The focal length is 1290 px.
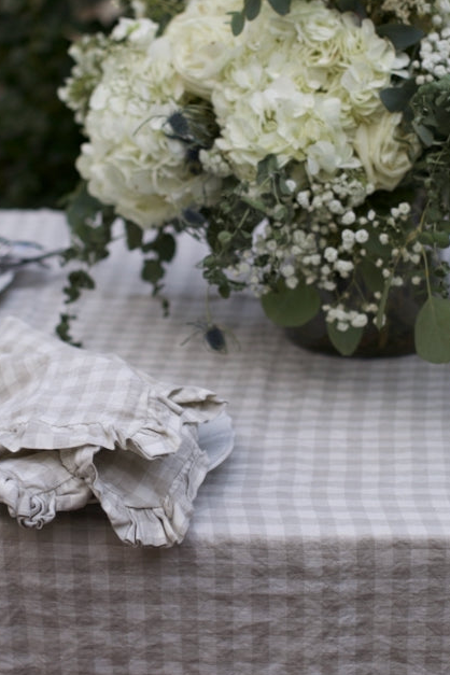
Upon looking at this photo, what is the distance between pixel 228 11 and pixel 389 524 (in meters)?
0.50

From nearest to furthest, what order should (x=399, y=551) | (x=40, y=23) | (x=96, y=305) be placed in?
(x=399, y=551)
(x=96, y=305)
(x=40, y=23)

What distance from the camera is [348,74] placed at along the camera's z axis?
110cm

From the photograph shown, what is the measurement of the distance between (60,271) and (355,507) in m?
0.60

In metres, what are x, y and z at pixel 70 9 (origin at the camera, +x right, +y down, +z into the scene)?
(-0.31, -0.65, 2.52)

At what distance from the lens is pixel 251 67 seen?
3.69 ft

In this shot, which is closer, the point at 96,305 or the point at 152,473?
the point at 152,473

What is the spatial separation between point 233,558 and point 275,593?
0.04 metres

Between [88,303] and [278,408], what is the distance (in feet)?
1.07

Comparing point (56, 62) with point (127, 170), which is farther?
point (56, 62)

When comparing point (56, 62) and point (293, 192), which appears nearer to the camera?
point (293, 192)

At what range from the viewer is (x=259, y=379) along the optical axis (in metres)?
1.24

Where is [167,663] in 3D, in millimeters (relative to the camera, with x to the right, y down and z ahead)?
(-45, 253, 1014)

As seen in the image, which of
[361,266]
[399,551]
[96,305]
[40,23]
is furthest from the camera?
[40,23]

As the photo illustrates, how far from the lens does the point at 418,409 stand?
1183 millimetres

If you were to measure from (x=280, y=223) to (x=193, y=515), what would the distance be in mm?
263

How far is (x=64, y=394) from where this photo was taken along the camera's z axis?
3.42ft

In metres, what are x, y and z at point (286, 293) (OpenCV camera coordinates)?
(0.06, -0.04, 1.17)

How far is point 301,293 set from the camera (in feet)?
3.82

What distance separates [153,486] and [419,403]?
12.5 inches

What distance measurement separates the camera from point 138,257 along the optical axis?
1.55 metres

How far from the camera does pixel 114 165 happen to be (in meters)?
1.21

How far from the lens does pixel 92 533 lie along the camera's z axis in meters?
0.99
